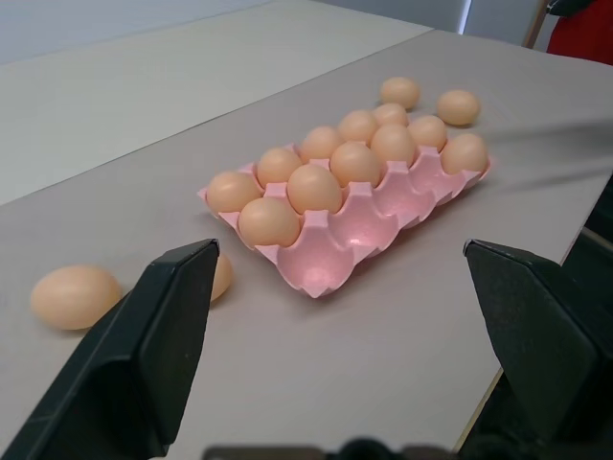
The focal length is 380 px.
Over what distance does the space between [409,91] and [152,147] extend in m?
0.293

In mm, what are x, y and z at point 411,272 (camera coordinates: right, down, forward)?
(73, 28, 266)

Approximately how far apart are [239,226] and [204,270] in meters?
0.158

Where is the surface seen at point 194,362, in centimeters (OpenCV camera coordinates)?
(-2.5, 2.9, 8.4)

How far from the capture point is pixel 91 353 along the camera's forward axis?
0.197 feet

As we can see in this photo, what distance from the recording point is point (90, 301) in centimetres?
21.2

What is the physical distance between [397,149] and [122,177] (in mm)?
245

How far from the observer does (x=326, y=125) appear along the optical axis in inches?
16.84

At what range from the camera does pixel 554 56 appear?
638 millimetres

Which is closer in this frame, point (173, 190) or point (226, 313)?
point (226, 313)

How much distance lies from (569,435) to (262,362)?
0.536 feet

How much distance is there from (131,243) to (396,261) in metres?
0.194

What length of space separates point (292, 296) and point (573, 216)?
0.812 ft

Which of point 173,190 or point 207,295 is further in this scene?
point 173,190

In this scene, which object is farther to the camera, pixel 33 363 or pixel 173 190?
pixel 173 190

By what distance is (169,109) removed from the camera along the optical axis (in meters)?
0.451

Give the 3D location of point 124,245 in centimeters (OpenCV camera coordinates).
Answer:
(-13.3, 1.0, 27.6)

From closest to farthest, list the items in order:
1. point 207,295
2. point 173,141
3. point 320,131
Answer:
point 207,295 < point 320,131 < point 173,141

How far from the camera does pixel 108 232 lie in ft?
0.940

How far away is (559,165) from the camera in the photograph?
370mm

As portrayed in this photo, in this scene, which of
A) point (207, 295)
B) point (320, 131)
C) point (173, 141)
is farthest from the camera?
point (173, 141)

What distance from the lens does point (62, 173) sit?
34.5cm

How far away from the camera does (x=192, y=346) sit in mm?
82
